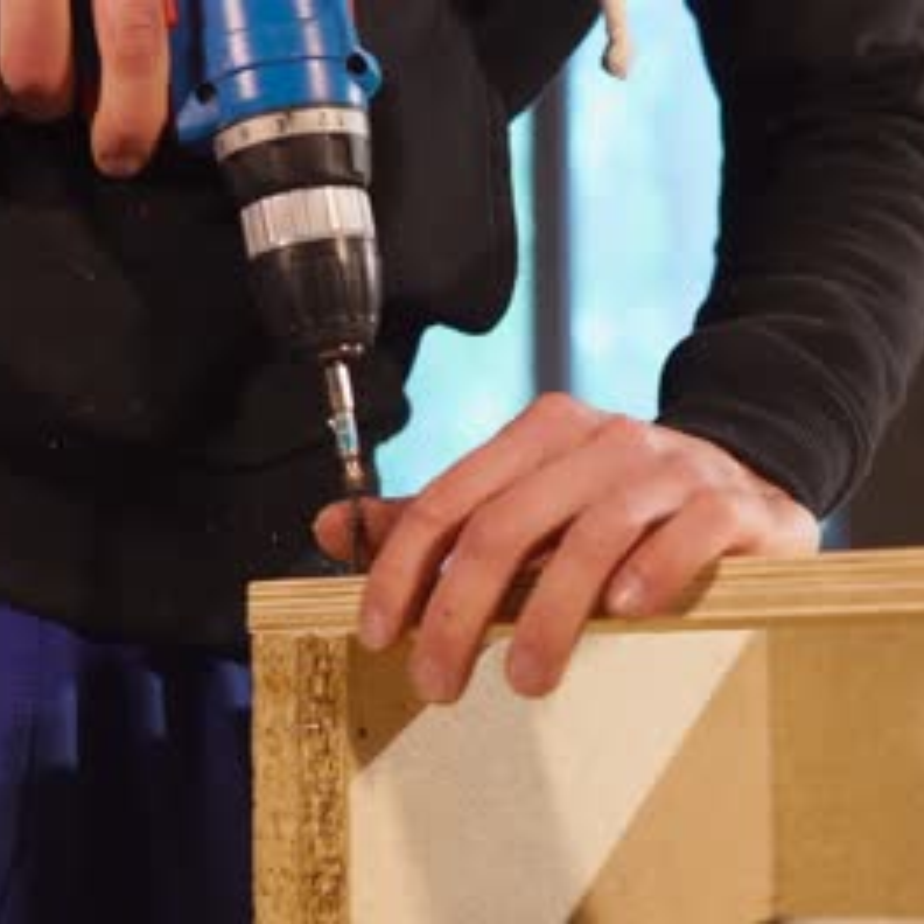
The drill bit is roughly 0.8 cm across.
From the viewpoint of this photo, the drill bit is 115.3 cm away.
